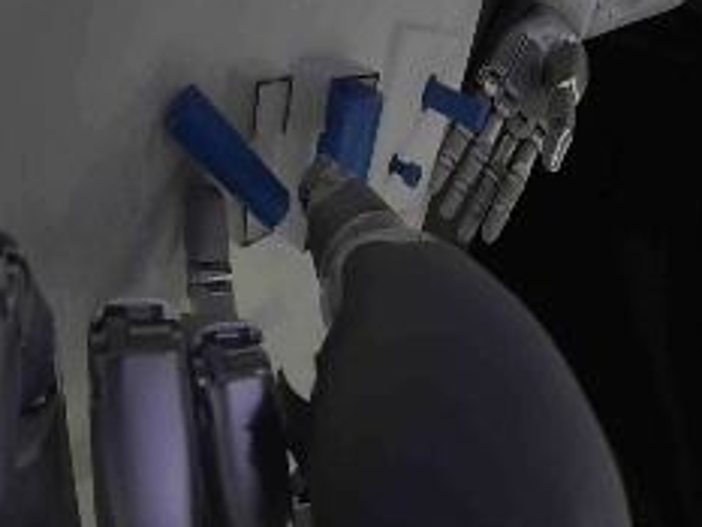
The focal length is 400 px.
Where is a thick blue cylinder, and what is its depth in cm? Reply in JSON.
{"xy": [191, 121], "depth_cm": 11.6}
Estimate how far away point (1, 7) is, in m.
0.069
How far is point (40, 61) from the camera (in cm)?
8.2
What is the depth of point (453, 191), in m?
0.328
